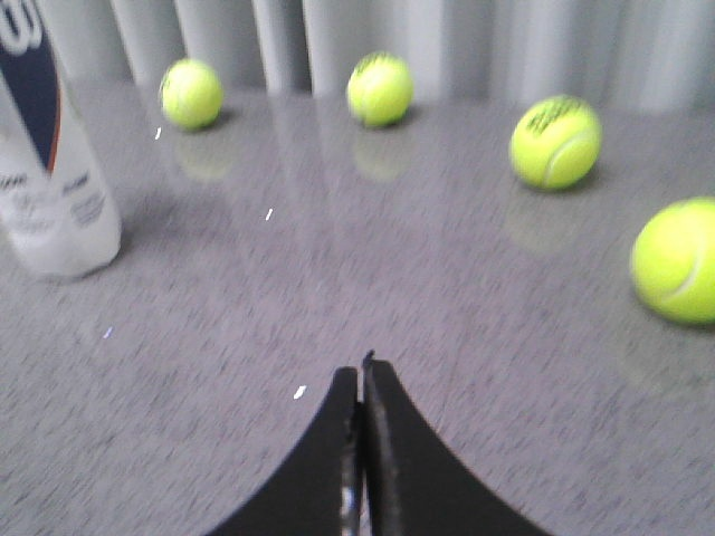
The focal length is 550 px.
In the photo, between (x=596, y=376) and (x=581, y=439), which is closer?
(x=581, y=439)

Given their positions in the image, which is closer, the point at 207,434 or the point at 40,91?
the point at 207,434

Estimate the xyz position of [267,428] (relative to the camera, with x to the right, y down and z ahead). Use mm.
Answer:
(-48, 88, 282)

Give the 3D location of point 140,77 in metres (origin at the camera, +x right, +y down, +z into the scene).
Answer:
(-0.314, -0.254, 0.782)

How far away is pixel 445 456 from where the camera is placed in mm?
79

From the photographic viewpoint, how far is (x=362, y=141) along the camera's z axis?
56.8 centimetres

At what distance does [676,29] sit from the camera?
1.661 feet

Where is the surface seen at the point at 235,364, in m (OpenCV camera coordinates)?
(-0.074, 0.064, 0.322)

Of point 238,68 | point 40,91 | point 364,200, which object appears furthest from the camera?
point 238,68

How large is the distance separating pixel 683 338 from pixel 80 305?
382 millimetres

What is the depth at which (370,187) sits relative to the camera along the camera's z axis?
48.5 cm

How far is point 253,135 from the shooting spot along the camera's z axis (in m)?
0.607

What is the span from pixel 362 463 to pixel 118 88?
2.707 ft

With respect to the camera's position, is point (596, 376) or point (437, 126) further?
point (437, 126)

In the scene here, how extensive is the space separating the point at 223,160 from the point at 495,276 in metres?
0.325

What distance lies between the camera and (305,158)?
54.7cm

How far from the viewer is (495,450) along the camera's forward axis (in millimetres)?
258

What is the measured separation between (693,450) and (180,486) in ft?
0.773

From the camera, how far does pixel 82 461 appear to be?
277mm

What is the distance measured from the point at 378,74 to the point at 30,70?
317 millimetres

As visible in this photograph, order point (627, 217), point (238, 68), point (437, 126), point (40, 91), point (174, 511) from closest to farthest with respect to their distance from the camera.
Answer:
1. point (174, 511)
2. point (40, 91)
3. point (627, 217)
4. point (437, 126)
5. point (238, 68)

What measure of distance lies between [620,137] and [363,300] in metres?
0.312

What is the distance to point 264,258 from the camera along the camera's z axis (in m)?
0.411
